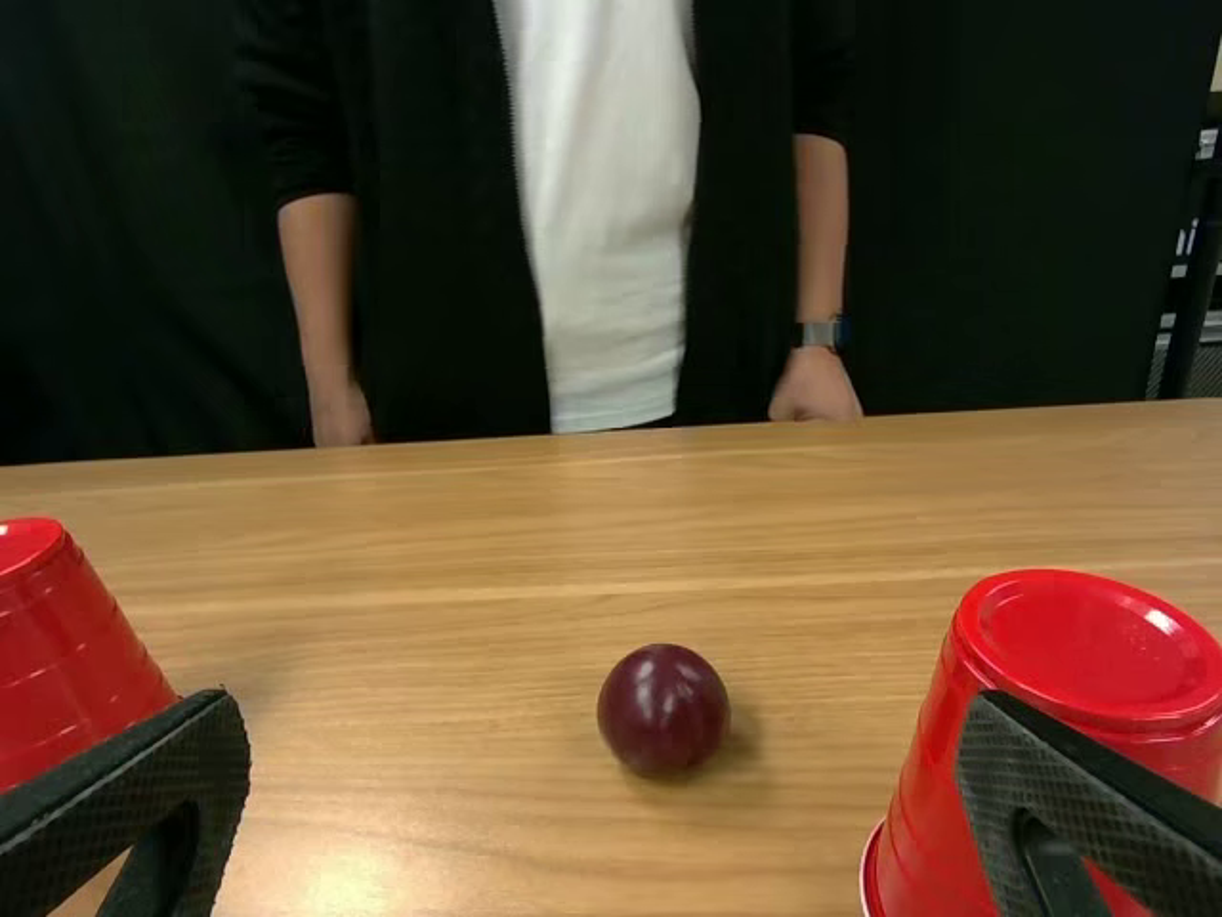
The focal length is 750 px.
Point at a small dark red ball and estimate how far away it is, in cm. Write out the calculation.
Location: (663, 702)
Endpoints: (609, 746), (717, 674)
Size in the image = sqrt((717 - 609)**2 + (746 - 674)**2) = 130 px
Actual size ~ 5.2 cm
Depth = focal length * actual size / size in the image = 750 * 5.2 / 130 = 30.0 cm
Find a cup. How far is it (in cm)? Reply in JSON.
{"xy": [1083, 648], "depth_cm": 18.6}
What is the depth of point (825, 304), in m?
0.700
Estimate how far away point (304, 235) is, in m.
0.654
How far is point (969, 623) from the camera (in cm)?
19.5
